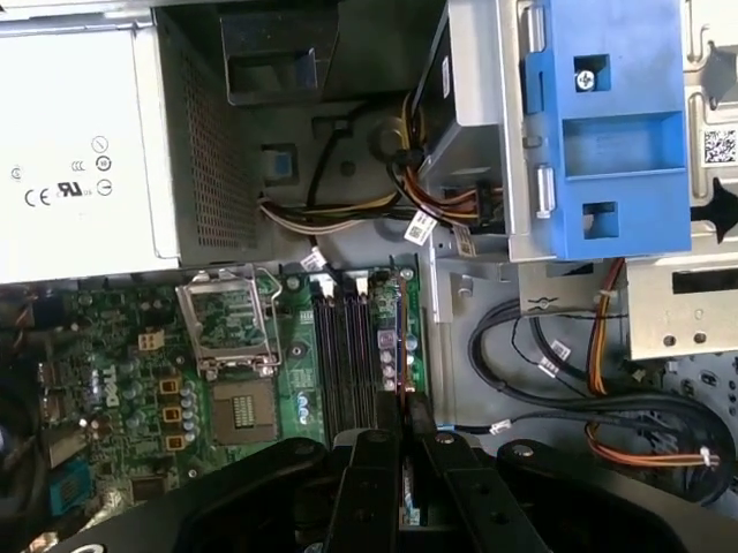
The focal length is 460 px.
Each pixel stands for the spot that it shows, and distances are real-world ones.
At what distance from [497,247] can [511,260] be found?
158 mm

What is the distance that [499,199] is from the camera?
0.270 m

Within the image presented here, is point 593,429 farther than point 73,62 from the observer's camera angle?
Yes

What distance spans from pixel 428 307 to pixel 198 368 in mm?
152

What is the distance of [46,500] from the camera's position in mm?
242

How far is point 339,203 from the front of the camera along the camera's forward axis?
11.59 inches

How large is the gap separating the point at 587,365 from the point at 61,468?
319 millimetres

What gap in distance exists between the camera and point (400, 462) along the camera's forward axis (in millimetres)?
113

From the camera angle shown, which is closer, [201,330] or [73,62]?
[73,62]

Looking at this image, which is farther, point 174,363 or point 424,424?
point 174,363

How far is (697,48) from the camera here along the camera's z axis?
0.144 m

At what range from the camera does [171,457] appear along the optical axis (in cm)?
29.6

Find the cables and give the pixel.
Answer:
(596, 347)

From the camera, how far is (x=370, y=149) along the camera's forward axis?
0.969 feet

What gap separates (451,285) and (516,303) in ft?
0.142

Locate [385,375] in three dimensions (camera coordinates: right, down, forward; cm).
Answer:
(1.0, 5.8, 28.4)

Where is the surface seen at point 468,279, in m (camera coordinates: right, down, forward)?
(0.065, -0.002, 0.299)

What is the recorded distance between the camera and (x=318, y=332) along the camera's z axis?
28.7 centimetres
